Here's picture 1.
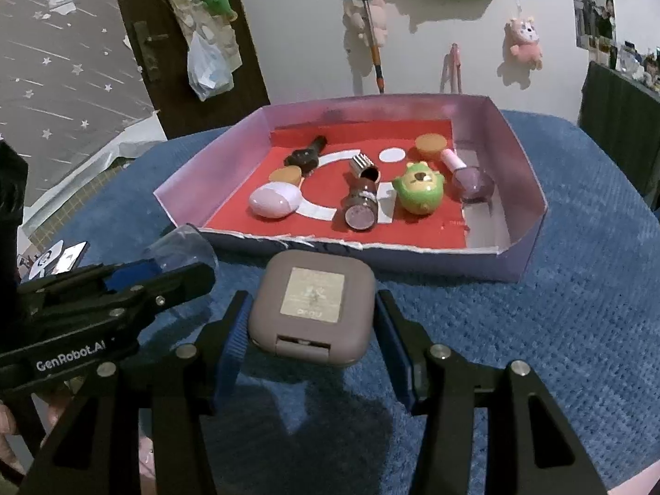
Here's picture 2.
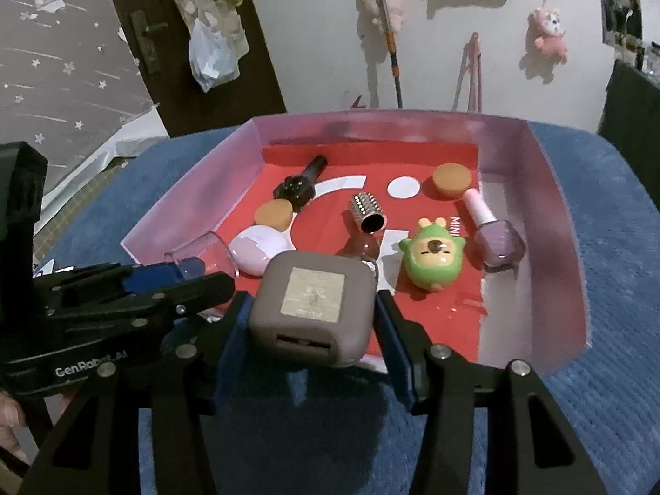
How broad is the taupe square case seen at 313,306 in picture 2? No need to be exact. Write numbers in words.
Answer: five centimetres
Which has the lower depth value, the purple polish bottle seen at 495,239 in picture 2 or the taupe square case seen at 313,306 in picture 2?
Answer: the taupe square case
